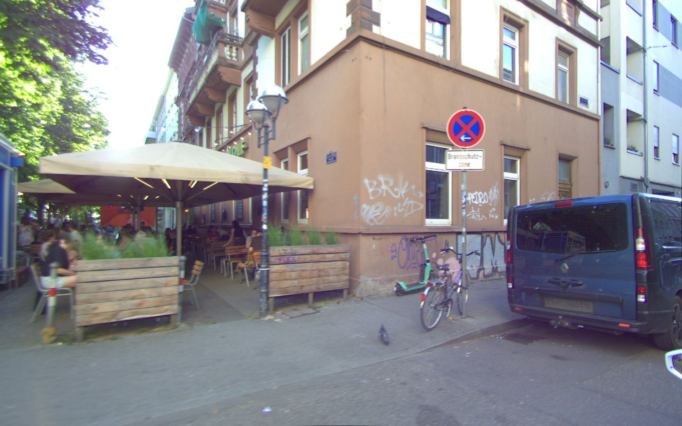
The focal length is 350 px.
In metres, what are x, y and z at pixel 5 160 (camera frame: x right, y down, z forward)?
(-7.29, -1.13, 7.55)

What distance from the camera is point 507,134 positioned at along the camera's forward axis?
9682 mm

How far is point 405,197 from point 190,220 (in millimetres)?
18885

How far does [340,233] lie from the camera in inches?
288

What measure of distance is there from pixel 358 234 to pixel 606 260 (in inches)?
154

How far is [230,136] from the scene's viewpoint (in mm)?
15522

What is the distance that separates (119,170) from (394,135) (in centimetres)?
528

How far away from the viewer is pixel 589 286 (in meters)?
4.48

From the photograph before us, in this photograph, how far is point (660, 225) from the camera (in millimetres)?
4467

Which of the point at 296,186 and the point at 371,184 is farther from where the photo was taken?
the point at 296,186

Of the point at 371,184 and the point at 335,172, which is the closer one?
the point at 371,184

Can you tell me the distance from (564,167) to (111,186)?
1518 centimetres

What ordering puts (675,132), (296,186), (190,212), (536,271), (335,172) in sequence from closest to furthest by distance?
(536,271) → (335,172) → (296,186) → (675,132) → (190,212)

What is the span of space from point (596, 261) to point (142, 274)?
604cm

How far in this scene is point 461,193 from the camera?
8603 mm

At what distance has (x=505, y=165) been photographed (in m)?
10.7

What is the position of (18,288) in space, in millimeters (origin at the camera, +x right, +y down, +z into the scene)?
(-6939, 1502, 7461)

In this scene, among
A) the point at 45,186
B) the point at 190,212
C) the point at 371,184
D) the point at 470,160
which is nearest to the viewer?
the point at 470,160

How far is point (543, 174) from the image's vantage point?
10688 millimetres

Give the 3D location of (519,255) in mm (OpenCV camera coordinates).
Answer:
(2678, 586, 5317)

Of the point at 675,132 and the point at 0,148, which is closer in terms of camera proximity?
the point at 0,148

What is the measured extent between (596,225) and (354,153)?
4.16m

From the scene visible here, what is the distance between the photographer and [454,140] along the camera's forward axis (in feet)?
18.5
